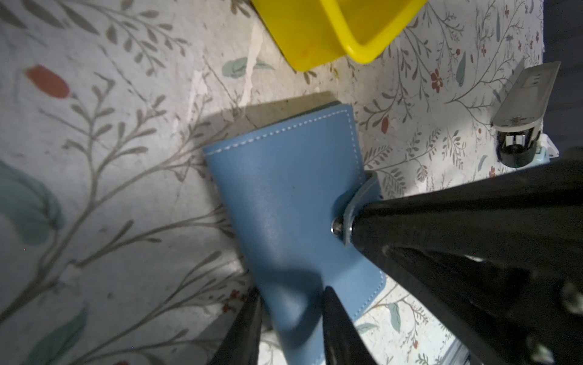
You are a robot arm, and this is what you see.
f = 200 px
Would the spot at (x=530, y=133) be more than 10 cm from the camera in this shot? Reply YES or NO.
YES.
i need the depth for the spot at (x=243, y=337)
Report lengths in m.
0.07 m.
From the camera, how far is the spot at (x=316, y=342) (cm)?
9 cm.
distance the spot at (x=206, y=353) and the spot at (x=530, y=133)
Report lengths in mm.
360 mm.
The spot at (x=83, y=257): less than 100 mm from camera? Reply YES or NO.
YES.
